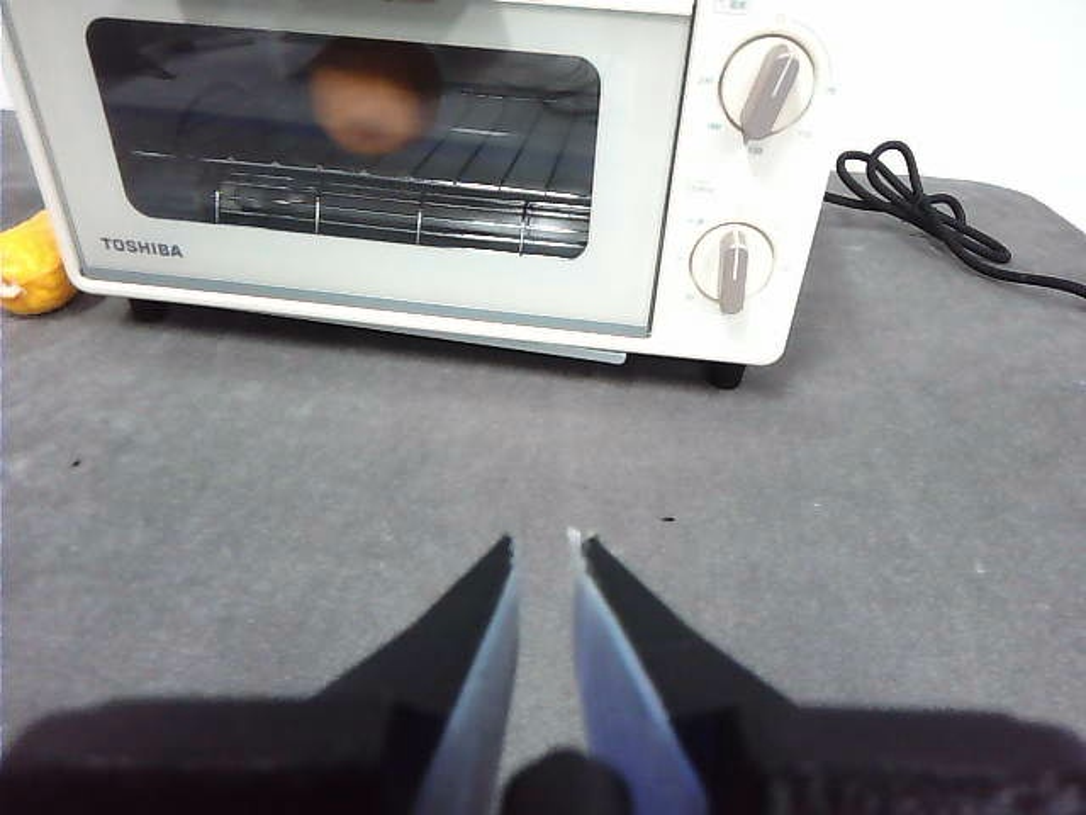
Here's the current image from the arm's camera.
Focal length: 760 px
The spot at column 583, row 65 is 0.154 m above the table.
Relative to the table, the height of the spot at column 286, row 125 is 0.117 m.
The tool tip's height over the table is 0.118 m.
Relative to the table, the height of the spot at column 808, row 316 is 0.000 m.
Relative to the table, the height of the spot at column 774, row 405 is 0.000 m.
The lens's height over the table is 0.214 m.
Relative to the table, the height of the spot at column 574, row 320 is 0.038 m.
